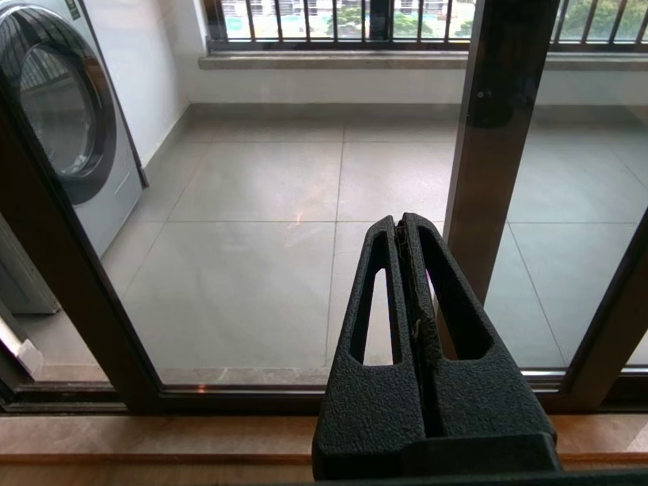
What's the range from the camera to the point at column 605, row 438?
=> 0.799 m
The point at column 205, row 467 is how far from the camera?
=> 0.891 m
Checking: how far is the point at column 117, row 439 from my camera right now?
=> 0.943 m
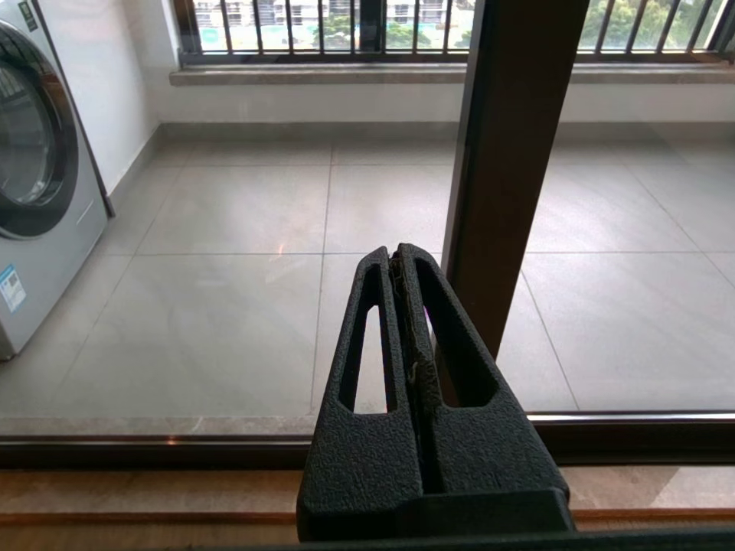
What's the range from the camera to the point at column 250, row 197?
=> 1.755 m
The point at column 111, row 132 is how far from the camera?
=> 1.547 m
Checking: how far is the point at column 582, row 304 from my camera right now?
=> 1.385 m
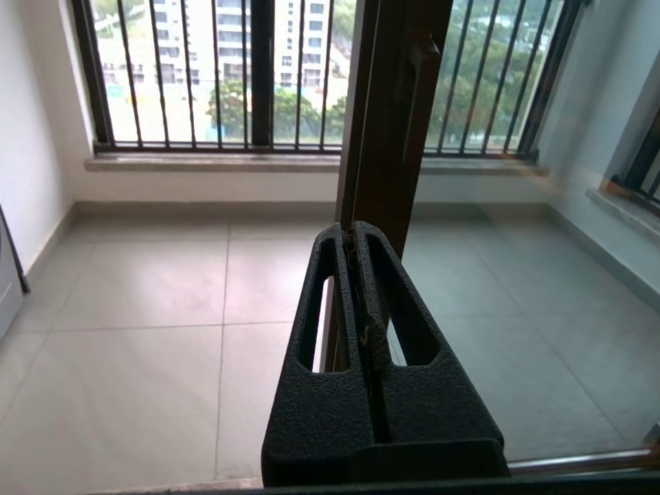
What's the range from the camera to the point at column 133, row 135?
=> 2.154 m
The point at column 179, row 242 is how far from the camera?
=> 1.941 m
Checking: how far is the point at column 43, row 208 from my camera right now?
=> 1.663 m
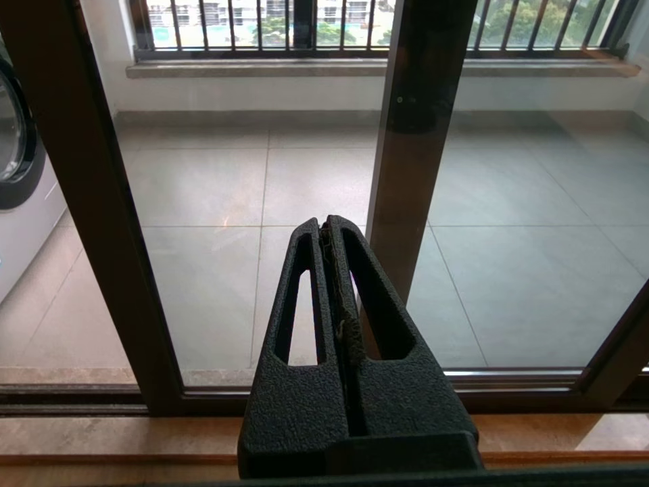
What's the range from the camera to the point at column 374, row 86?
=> 0.514 m
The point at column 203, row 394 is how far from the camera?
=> 0.900 m
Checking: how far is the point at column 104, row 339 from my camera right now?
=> 1.102 m
